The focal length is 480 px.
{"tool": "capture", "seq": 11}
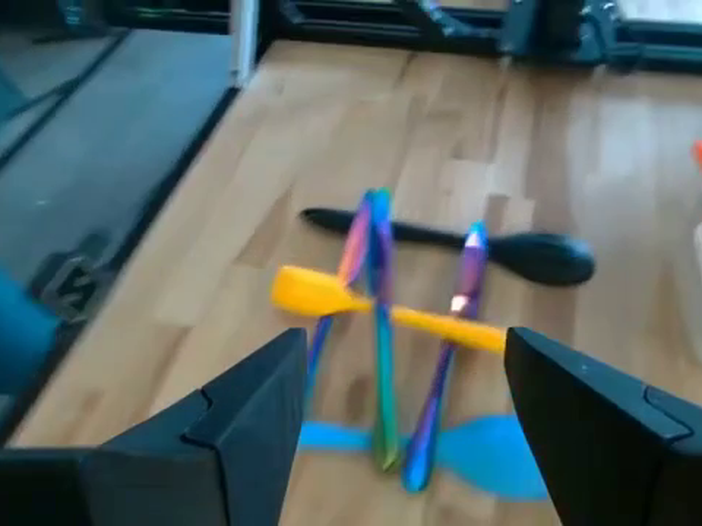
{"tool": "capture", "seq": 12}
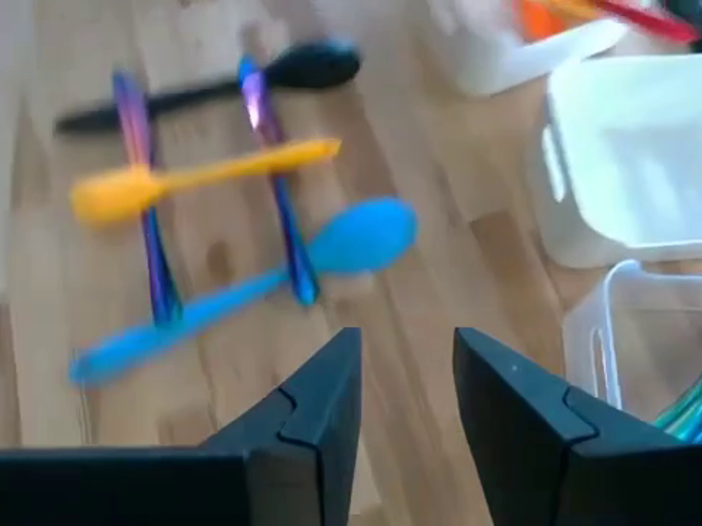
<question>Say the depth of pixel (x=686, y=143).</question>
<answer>Roughly 400 millimeters from the viewpoint.</answer>
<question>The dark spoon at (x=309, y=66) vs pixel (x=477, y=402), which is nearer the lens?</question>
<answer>Pretty sure it's pixel (x=477, y=402).</answer>
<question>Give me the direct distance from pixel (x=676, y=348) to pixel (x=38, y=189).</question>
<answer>517 millimeters or so.</answer>
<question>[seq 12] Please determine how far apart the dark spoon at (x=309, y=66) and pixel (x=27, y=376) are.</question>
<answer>Approximately 328 millimeters.</answer>
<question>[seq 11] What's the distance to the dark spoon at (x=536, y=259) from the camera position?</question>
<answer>Roughly 396 millimeters.</answer>
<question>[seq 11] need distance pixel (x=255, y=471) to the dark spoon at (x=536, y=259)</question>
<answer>roughly 369 millimeters</answer>
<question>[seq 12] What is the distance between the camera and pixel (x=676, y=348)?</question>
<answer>Around 346 millimeters.</answer>
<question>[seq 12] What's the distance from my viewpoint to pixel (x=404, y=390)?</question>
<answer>It's 339 millimeters away.</answer>
